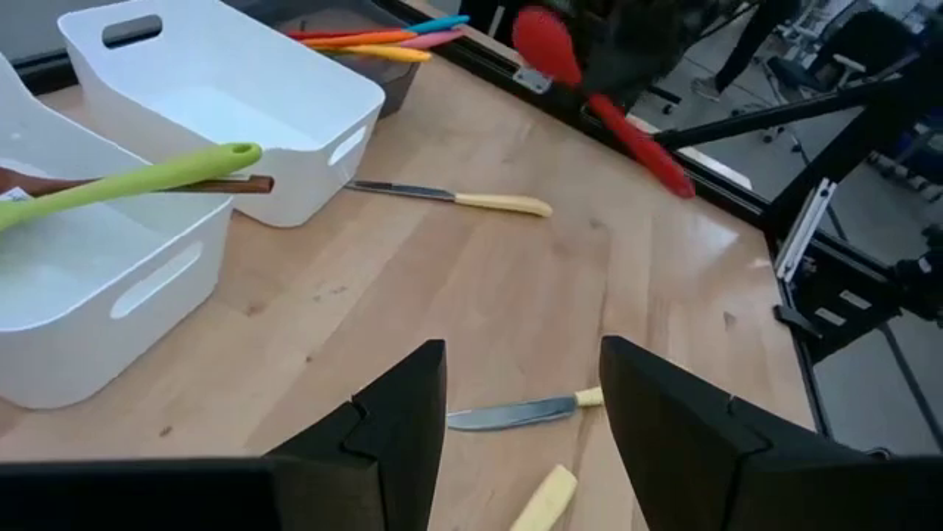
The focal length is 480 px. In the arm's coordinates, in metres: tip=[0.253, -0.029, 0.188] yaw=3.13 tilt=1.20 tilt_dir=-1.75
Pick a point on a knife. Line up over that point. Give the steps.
Knife: pixel (514, 413)
Spot straight below the gripper: below the image
Gap right in the image ≈ 0.097 m
Gap up in the image ≈ 0.103 m
Image right, in the arm's axes = (cos(yaw), sin(yaw)) = (cos(3.13), sin(3.13)) = (-1.000, 0.012)
Image up, in the arm's axes = (-sin(yaw), cos(yaw)) = (-0.012, -1.000)
Move = gap right × image right + gap up × image up = 0.097 × (-1.000, 0.012) + 0.103 × (-0.012, -1.000) = (-0.098, -0.102) m
Goal = tip + move = (0.253, -0.029) + (-0.098, -0.102) = (0.155, -0.131) m
Distance to move = √((-0.098)² + (-0.102)²) = 0.141 m
Already lined up (within 0.02 m)? 0.141 ≥ 0.02, so no
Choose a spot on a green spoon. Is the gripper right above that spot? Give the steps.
Green spoon: pixel (127, 186)
Spot straight below the gripper: below the image
Gap right in the image ≈ -0.160 m
Gap up in the image ≈ 0.148 m
Image right, in the arm's axes = (cos(yaw), sin(yaw)) = (cos(3.13), sin(3.13)) = (-1.000, 0.012)
Image up, in the arm's axes = (-sin(yaw), cos(yaw)) = (-0.012, -1.000)
Move = gap right × image right + gap up × image up = -0.160 × (-1.000, 0.012) + 0.148 × (-0.012, -1.000) = (0.158, -0.150) m
Goal = tip + move = (0.253, -0.029) + (0.158, -0.150) = (0.411, -0.179) m
Distance to move = √(0.158² + (-0.150)²) = 0.218 m
Lined up (within 0.02 m)? 0.218 ≥ 0.02, so no
